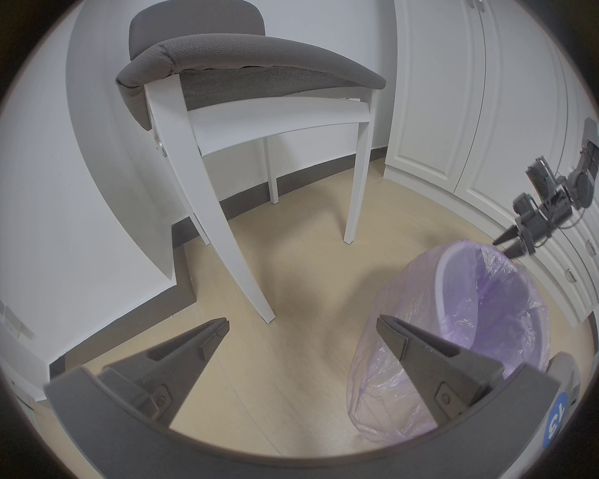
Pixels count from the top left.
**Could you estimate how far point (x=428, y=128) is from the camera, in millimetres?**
~506 millimetres

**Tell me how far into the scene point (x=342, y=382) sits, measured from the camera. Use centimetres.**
~24.8 centimetres

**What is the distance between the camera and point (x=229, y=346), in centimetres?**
~30.8 centimetres

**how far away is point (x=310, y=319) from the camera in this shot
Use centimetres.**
~34.9 centimetres

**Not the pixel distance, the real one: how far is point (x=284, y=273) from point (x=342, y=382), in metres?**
~0.300 metres

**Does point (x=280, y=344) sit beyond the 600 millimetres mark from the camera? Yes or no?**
no

